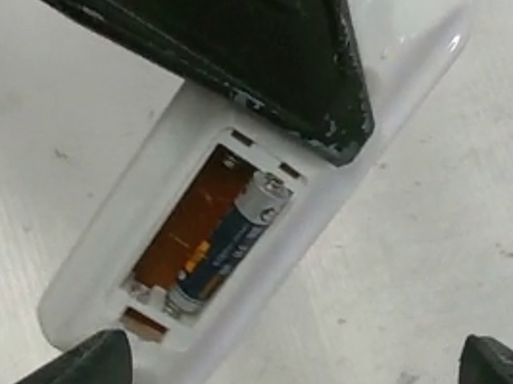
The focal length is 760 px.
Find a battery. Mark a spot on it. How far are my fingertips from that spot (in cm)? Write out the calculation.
Where the fingertips would meet: pixel (292, 353), depth ≈ 14.9 cm
Battery: pixel (262, 202), depth ≈ 18.0 cm
Forward = object depth - fingertip depth = 18.0 - 14.9 = 3.1 cm
Right of the fingertips ≈ -0.8 cm
Down from the fingertips ≈ -3.2 cm
Distance = √(forward² + right² + down²) = √(3.1² + (-0.8)² + (-3.2)²) = 4.5 cm
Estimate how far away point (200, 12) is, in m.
0.153
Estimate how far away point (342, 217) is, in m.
0.378
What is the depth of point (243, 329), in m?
0.197
